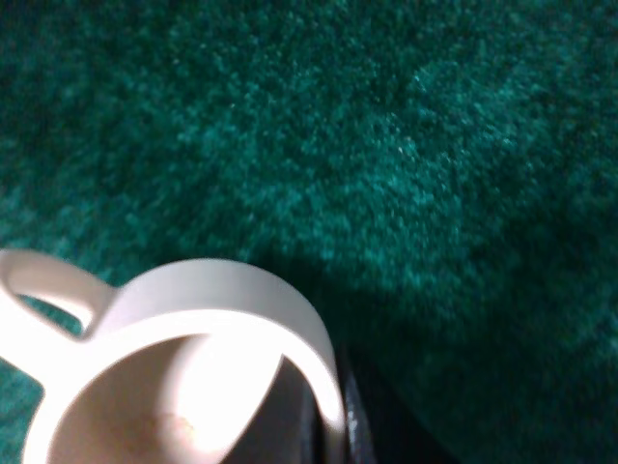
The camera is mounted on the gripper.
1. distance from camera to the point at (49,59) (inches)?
Roughly 5.4 inches.
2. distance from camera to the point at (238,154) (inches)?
Roughly 5.7 inches.
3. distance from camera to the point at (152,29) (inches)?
Roughly 5.3 inches.
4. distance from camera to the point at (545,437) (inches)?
Roughly 3.2 inches.
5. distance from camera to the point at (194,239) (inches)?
Roughly 6.1 inches.
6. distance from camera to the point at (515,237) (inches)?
Roughly 6.4 inches.
